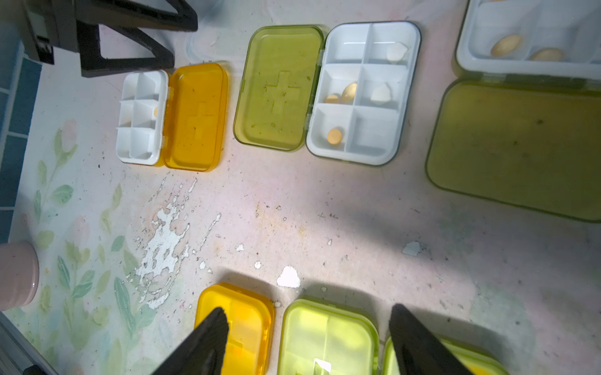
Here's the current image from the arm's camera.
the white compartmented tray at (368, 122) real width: 66 millimetres
